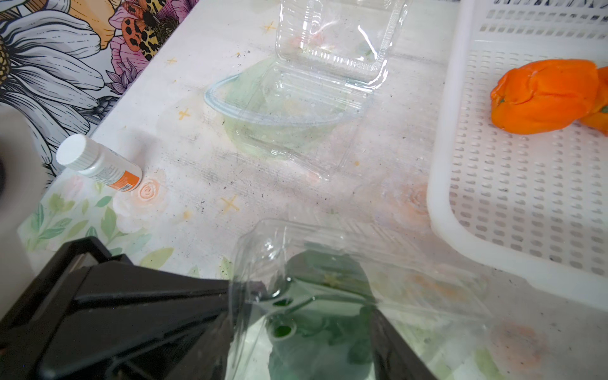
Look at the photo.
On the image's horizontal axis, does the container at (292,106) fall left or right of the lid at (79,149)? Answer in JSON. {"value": "right"}
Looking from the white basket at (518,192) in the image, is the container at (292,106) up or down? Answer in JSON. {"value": "up"}
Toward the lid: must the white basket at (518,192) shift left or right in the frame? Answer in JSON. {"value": "left"}
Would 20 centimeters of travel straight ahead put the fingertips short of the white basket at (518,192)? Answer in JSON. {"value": false}
